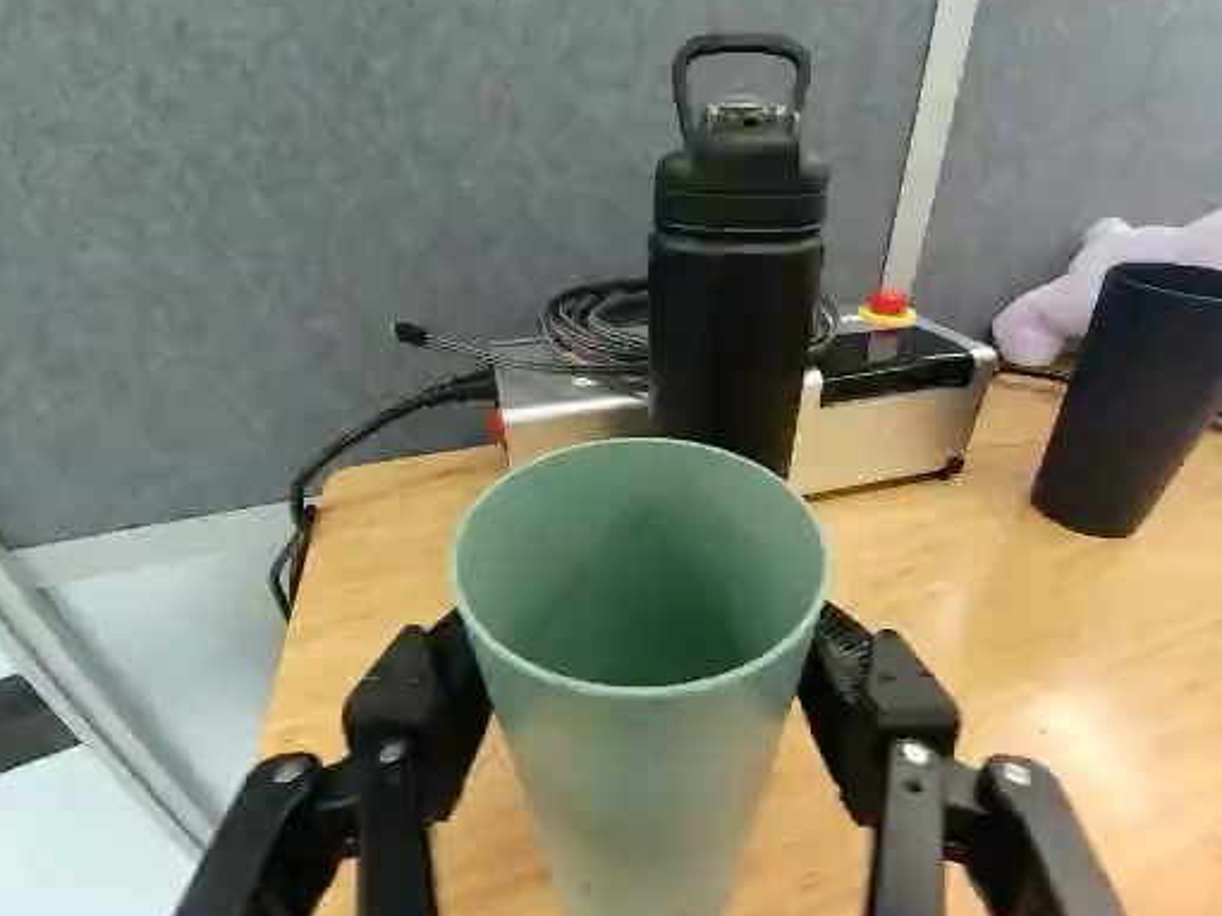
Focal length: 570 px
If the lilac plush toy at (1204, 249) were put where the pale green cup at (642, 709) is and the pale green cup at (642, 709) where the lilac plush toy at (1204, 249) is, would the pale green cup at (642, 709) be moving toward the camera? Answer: no
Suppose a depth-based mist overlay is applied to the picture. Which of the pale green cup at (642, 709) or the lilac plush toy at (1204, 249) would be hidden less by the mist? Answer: the pale green cup
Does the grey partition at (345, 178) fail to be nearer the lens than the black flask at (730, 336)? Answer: yes
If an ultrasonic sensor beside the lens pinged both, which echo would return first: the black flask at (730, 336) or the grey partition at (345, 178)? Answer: the black flask
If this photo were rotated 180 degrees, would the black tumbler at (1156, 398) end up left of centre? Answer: yes
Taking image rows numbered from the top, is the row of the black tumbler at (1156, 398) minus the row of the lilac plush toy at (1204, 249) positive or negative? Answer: positive
